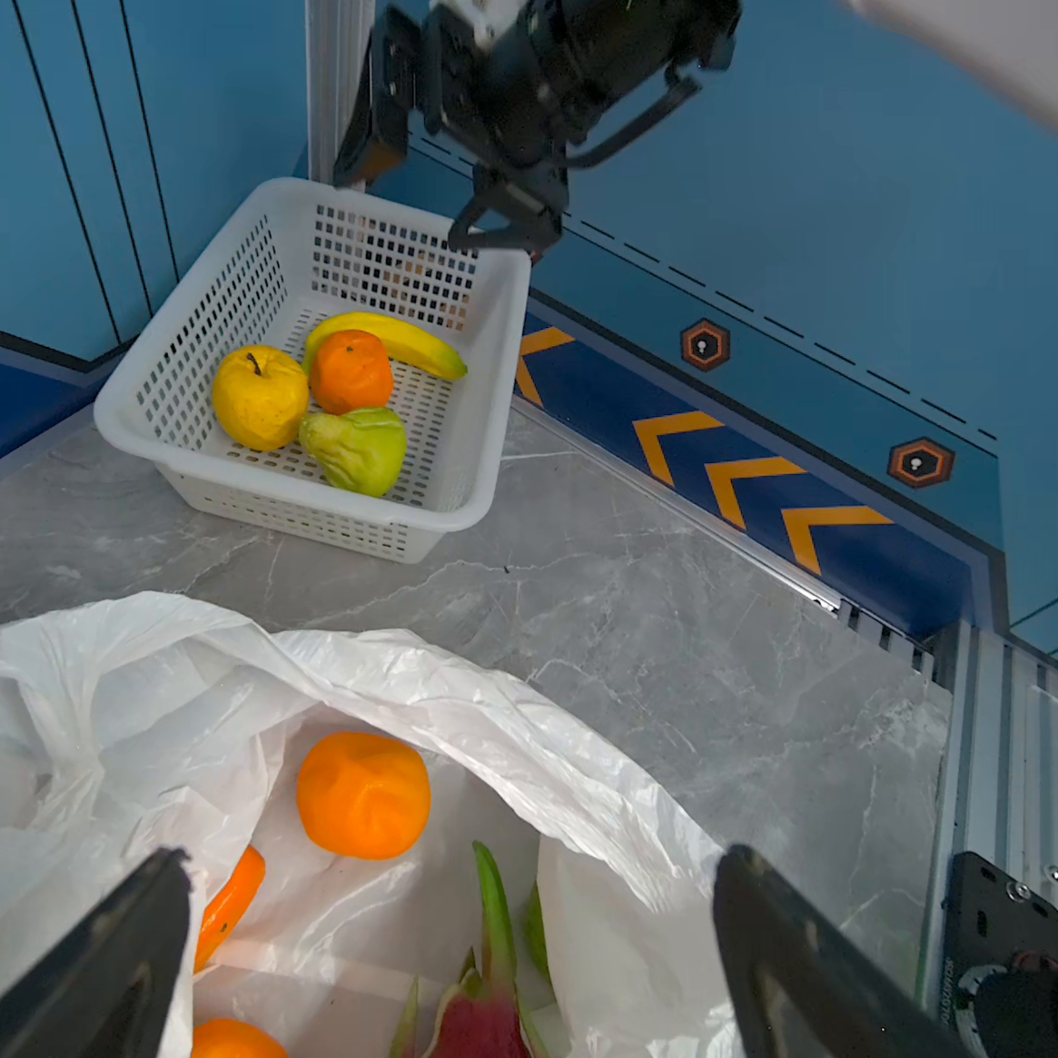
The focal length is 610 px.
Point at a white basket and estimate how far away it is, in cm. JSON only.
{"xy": [321, 252], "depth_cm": 61.7}
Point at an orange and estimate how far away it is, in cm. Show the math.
Pixel: (362, 792)
Edges: (298, 785), (430, 806)
Apparent size = √((430 - 298)² + (806 - 785)²) = 134 px
Real size ≈ 7.4 cm
Distance from the camera = focal length · real size / apparent size = 610 · 7.4 / 134 = 33.7 cm
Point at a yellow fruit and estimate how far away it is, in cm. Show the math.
Pixel: (260, 380)
Edges: (238, 441), (281, 351)
Apparent size = √((281 - 238)² + (441 - 351)²) = 100 px
Real size ≈ 7.6 cm
Distance from the camera = focal length · real size / apparent size = 610 · 7.6 / 100 = 46.4 cm
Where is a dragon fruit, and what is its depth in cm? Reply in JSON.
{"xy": [484, 1053], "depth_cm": 27.6}
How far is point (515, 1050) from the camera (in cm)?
28.3
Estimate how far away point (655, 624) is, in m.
0.50
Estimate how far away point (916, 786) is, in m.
0.46
